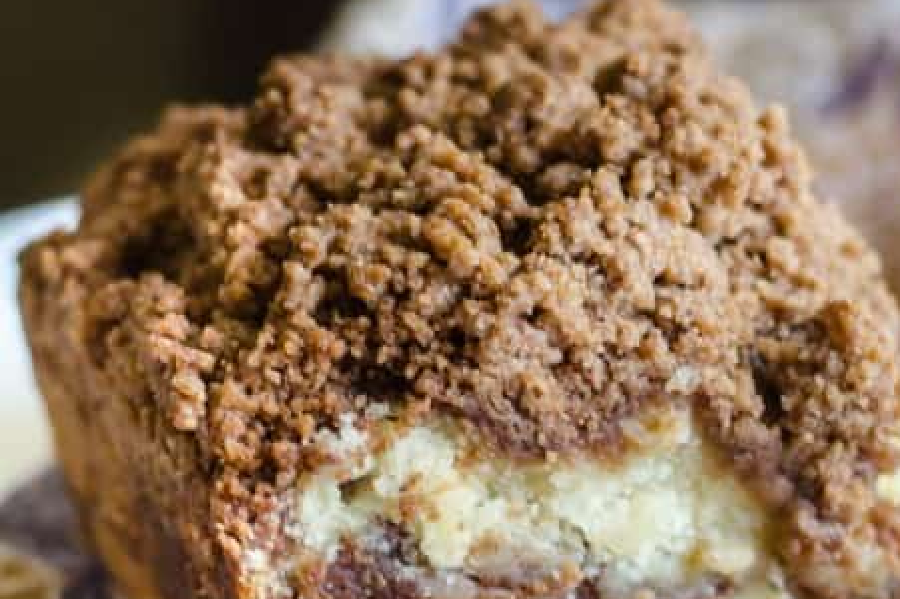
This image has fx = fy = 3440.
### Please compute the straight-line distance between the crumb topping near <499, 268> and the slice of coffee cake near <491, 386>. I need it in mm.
approx. 11 millimetres

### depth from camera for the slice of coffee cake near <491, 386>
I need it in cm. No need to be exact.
approx. 30 centimetres

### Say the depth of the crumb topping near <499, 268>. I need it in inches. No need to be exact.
approx. 12 inches

